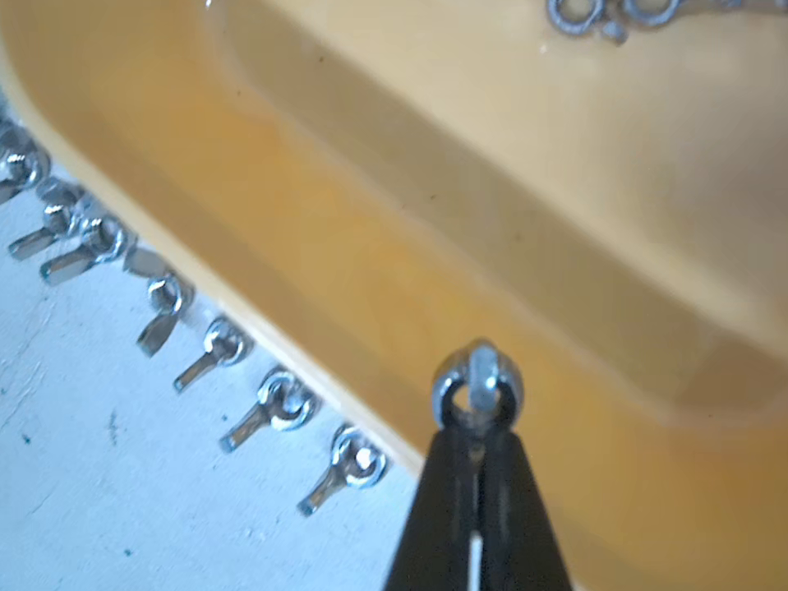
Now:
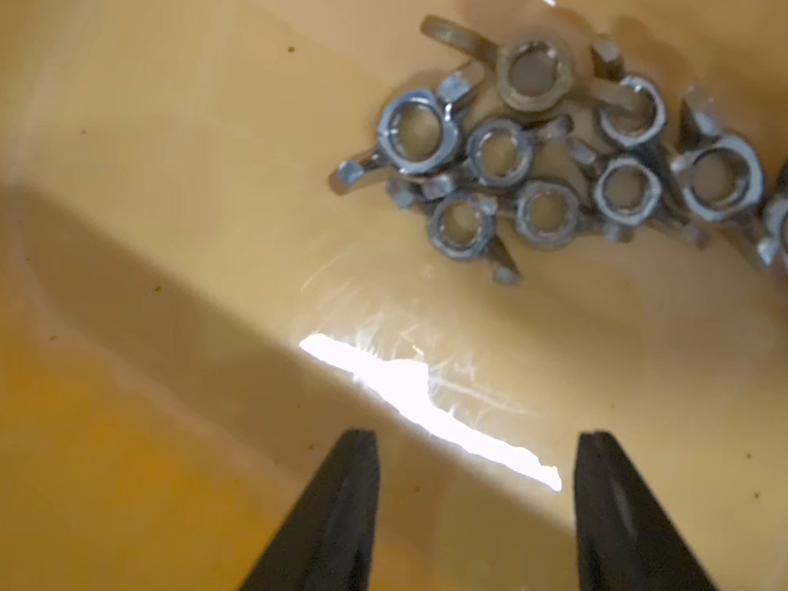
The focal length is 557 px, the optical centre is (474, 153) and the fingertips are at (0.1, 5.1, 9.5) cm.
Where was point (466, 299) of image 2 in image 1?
[575, 73]
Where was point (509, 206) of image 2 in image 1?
out of view
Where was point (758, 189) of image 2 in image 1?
out of view
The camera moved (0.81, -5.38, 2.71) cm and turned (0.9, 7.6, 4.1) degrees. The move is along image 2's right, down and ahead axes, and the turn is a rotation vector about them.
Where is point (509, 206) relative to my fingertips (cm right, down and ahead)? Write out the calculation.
Match in image 1: out of view, so can't triangulate
Depth by eye ≈ 13.2 cm
Right of the camera = (x − centre x) × depth ÷ focal length = (509 − 474) × 13.2 ÷ 557 = 0.8 cm
Down from the camera = (y − centre y) × depth ÷ focal length = (206 − 153) × 13.2 ÷ 557 = 1.3 cm
From the fingertips = (right, down, depth) − fingertips = (0.8, 1.3, 13.2) − (0.1, 5.1, 9.5) = (0.7, -3.8, 3.7) cm
Between the fingers? no
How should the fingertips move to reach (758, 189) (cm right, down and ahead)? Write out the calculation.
Match in image 1: out of view, so can't triangulate
Depth by eye ≈ 12.4 cm
Right of the camera = (x − centre x) × depth ÷ focal length = (758 − 474) × 12.4 ÷ 557 = 6.3 cm
Down from the camera = (y − centre y) × depth ÷ focal length = (189 − 153) × 12.4 ÷ 557 = 0.8 cm
From the fingertips = (right, down, depth) − fingertips = (6.3, 0.8, 12.4) − (0.1, 5.1, 9.5) = (6.2, -4.3, 2.9) cm
Between the fingers? no
